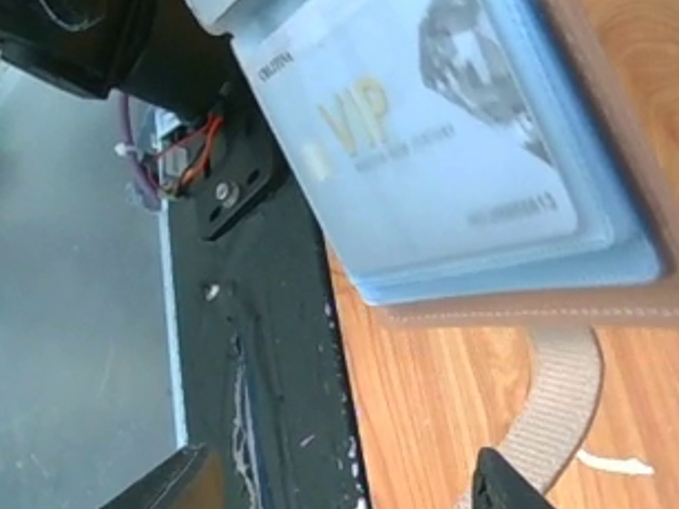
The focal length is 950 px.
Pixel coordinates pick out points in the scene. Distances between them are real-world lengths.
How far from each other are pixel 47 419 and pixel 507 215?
1.775 ft

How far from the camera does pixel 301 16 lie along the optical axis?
0.611ft

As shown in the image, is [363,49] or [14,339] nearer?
[363,49]

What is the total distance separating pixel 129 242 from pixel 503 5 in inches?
19.59

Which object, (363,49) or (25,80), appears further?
(25,80)

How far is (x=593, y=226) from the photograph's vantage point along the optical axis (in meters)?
0.144

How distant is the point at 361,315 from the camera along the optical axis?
0.417 m

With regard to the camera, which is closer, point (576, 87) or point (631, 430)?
point (576, 87)

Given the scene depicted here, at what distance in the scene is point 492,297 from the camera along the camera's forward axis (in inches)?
7.09

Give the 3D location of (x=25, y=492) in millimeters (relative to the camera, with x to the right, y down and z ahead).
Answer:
(-212, 161, 639)

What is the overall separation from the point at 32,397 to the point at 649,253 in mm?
597

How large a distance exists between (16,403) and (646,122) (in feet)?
1.697

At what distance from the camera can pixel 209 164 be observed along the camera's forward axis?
54.1 centimetres

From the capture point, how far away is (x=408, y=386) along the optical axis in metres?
0.381

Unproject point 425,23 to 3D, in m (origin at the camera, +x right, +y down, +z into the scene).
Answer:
(0.014, -0.036, 0.154)

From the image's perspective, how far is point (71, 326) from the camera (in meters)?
0.648

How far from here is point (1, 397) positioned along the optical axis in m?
0.716
